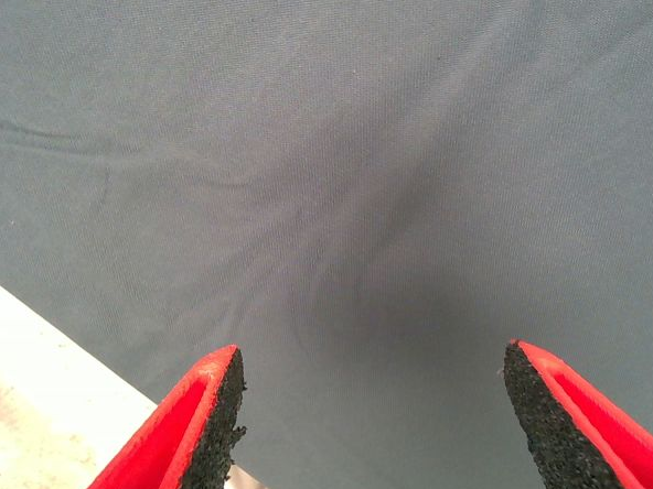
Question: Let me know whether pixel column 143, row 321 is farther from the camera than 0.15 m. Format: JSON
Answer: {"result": true}

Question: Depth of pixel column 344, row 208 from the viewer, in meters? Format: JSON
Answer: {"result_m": 0.193}

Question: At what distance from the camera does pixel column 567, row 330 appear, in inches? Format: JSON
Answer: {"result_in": 8.6}

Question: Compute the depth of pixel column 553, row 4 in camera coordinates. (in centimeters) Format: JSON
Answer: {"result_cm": 15.5}

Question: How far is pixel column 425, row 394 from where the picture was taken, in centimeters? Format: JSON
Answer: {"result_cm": 24.0}

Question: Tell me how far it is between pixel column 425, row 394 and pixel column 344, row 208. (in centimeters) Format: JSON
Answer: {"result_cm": 12.2}

